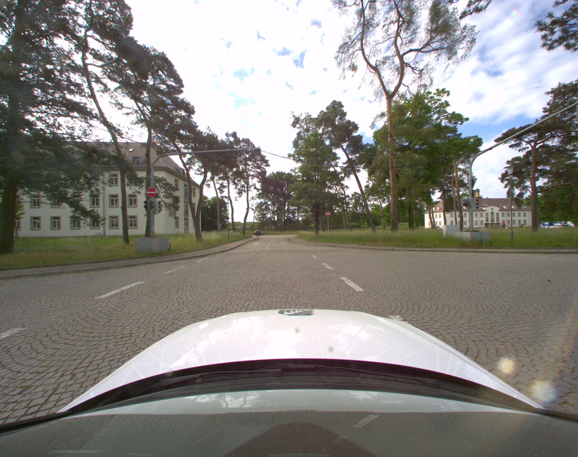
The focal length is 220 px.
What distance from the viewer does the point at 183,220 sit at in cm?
4335

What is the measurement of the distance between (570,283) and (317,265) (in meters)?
7.06

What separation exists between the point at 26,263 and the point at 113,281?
24.2 feet

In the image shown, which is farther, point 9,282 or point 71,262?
point 71,262

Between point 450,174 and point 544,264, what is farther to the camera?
point 450,174

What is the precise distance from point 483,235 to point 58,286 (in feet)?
71.9

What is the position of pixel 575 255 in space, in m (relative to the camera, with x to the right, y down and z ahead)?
(14.26, 1.39, 10.92)

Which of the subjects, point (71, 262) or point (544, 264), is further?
point (71, 262)

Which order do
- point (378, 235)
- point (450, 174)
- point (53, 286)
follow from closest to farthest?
point (53, 286) → point (378, 235) → point (450, 174)

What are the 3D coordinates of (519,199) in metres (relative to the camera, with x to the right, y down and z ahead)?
(62.69, -7.63, 59.96)

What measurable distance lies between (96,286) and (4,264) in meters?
7.65

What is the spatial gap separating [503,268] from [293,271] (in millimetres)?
7370

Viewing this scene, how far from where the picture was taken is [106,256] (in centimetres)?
1175

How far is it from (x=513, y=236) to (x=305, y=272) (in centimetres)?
1614

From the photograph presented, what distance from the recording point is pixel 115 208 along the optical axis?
35.6 metres

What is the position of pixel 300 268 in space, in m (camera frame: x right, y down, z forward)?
(0.27, 1.55, 8.26)

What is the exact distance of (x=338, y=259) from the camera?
34.8 feet

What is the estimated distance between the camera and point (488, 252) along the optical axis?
13278 millimetres

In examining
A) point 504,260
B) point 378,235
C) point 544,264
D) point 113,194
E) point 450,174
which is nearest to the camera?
point 544,264

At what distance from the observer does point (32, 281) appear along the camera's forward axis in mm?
7254

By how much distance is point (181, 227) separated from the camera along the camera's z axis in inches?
1672

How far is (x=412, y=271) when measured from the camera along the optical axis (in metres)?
7.33

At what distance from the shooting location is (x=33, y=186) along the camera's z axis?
1003cm
